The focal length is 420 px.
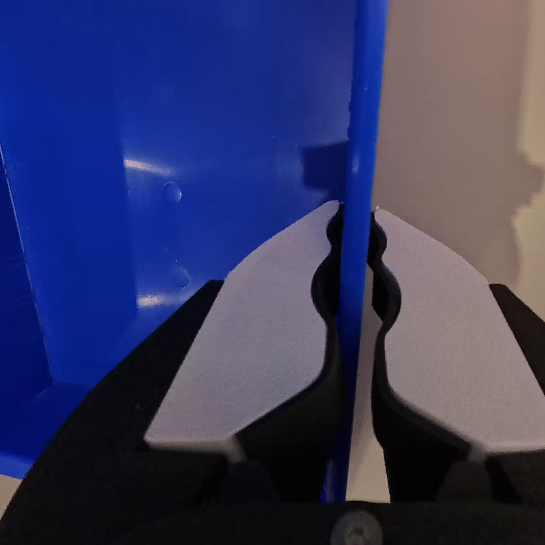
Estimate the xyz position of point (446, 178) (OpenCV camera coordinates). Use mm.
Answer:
(73, -39, 160)

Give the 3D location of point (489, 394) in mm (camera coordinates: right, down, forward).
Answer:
(37, 20, 65)

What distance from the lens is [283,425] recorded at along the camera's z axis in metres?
0.068

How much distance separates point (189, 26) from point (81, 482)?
167 millimetres

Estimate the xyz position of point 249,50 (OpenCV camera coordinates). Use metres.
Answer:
(-0.006, -0.090, 0.168)

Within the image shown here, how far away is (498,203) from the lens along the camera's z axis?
6.12 inches

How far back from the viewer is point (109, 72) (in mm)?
195

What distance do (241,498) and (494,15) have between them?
0.164 m

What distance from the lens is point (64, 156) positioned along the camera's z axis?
220mm

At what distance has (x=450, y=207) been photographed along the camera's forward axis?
0.538ft

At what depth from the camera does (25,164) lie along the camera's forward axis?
0.756 feet

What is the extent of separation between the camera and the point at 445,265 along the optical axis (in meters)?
0.093

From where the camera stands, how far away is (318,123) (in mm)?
169

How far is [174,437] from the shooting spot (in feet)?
0.226
